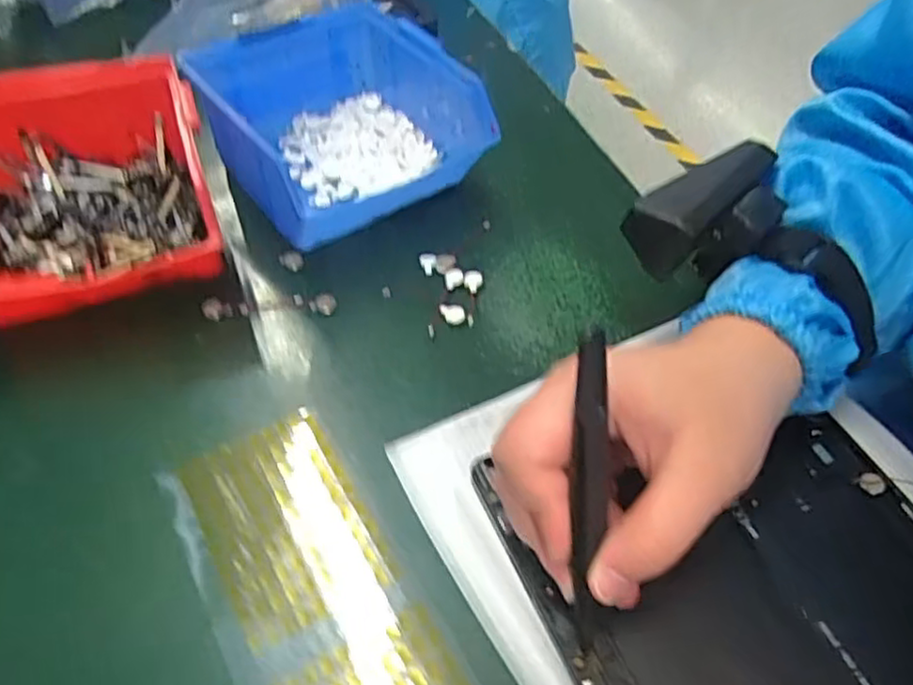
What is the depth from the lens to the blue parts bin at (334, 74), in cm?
38.6
